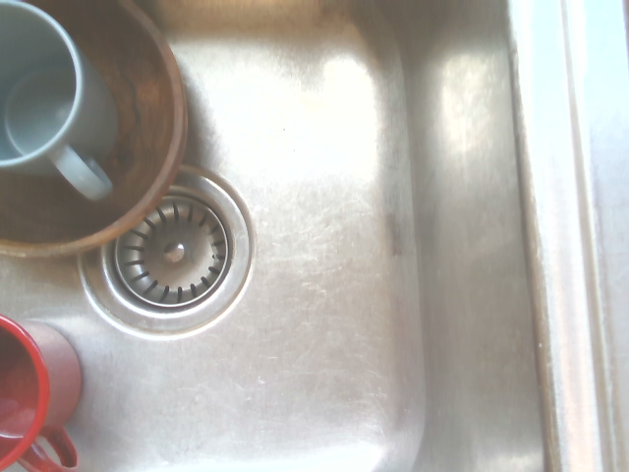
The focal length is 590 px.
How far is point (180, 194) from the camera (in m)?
0.40
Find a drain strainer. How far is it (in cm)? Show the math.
Position in the image: (171, 260)
Endpoints: (134, 293), (217, 217)
Apparent span = √((217 - 134)² + (293 - 217)²) = 113 px
Actual span ≈ 7.5 cm
Distance = focal length × actual span / apparent span = 590 × 7.5 / 113 = 39.2 cm
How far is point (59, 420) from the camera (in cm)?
35.4
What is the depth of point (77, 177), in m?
0.32
